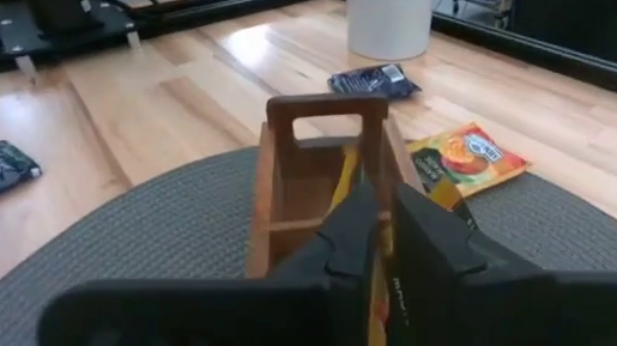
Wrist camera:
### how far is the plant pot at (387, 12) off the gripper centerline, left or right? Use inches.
1.1 in right

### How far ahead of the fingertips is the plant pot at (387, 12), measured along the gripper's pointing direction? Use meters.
About 0.318 m

